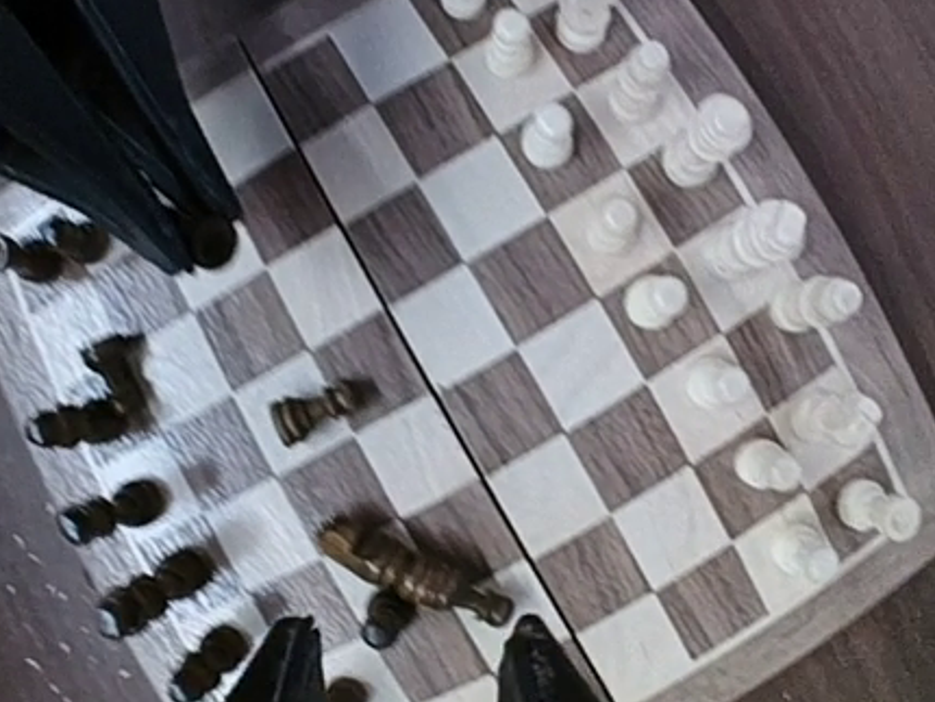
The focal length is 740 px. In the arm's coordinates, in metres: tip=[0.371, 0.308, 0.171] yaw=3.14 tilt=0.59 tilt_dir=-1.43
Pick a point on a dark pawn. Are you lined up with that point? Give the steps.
Dark pawn: pixel (390, 611)
Going straight down, the gripper lands at: (449, 499)
Gap right in the image ≈ -0.017 m
Gap up in the image ≈ -0.032 m
Image right, in the arm's axes = (cos(yaw), sin(yaw)) = (cos(3.14), sin(3.14)) = (-1.000, 0.002)
Image up, in the arm's axes = (-sin(yaw), cos(yaw)) = (-0.002, -1.000)
Move = gap right × image right + gap up × image up = -0.017 × (-1.000, 0.002) + (-0.032) × (-0.002, -1.000) = (0.017, 0.032) m
Goal = tip + move = (0.371, 0.308) + (0.017, 0.032) = (0.388, 0.340) m
Length of the move = √(0.017² + 0.032²) = 0.036 m
Lined up (within 0.02 m)? 0.036 ≥ 0.02, so no
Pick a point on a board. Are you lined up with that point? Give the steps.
Board: pixel (533, 442)
Going straight down, the gripper lands at: (449, 499)
Gap right in the image ≈ 0.026 m
Gap up in the image ≈ 0.017 m
Image right, in the arm's axes = (cos(yaw), sin(yaw)) = (cos(3.14), sin(3.14)) = (-1.000, 0.002)
Image up, in the arm's axes = (-sin(yaw), cos(yaw)) = (-0.002, -1.000)
Move = gap right × image right + gap up × image up = 0.026 × (-1.000, 0.002) + 0.017 × (-0.002, -1.000) = (-0.026, -0.017) m
Goal = tip + move = (0.371, 0.308) + (-0.026, -0.017) = (0.345, 0.291) m
Length of the move = √((-0.026)² + (-0.017)²) = 0.031 m
Lined up (within 0.02 m)? 0.031 ≥ 0.02, so no
